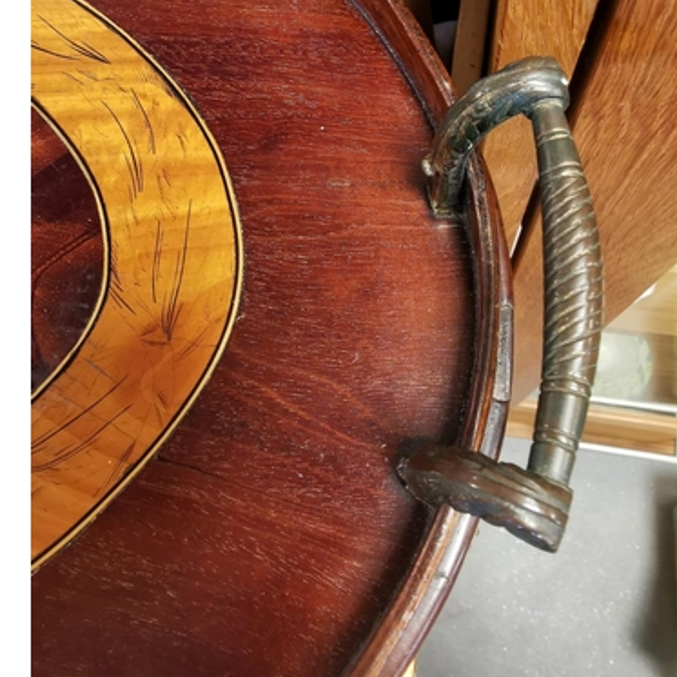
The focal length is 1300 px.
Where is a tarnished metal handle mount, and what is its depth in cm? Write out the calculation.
Pixel: (561, 309)
Opposite edges: (521, 538), (532, 58)
Apparent size = √((532 - 521)² + (538 - 58)²) = 480 px
Real size ≈ 12.0 cm
Distance from the camera = focal length · real size / apparent size = 1300 · 12.0 / 480 = 32.5 cm
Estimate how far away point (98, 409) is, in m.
0.357
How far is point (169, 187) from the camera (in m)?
0.382
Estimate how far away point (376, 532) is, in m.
0.346
